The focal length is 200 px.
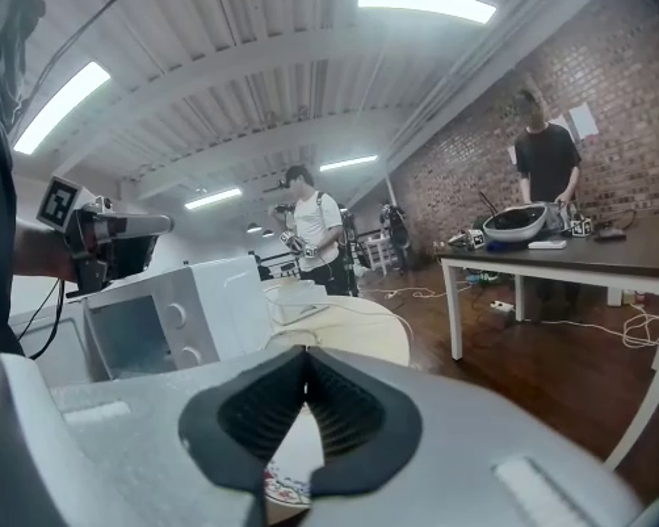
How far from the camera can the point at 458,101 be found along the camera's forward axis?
6.975ft

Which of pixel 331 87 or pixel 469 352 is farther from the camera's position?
pixel 331 87

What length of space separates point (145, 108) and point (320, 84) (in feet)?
6.618

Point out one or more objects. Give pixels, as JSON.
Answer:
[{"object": "plate", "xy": [282, 489]}]

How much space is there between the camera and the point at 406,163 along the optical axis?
401.9 centimetres

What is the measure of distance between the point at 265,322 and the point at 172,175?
3487 millimetres

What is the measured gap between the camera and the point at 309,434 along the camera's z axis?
215 millimetres

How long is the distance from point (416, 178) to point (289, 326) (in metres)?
4.271

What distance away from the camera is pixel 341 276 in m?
1.553

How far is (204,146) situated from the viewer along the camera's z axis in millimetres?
2405

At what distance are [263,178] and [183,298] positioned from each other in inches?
192.17

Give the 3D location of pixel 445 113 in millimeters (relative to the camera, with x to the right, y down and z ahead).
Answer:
(1891, -2282, 2458)

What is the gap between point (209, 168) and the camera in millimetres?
2566

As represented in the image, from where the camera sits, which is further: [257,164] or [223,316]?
[257,164]

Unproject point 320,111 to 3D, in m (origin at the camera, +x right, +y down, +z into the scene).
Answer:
(-0.074, -2.285, 2.527)

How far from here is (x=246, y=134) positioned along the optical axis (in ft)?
8.349

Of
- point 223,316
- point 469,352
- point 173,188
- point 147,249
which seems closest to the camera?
point 147,249

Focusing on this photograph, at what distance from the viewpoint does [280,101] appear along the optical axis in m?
2.072
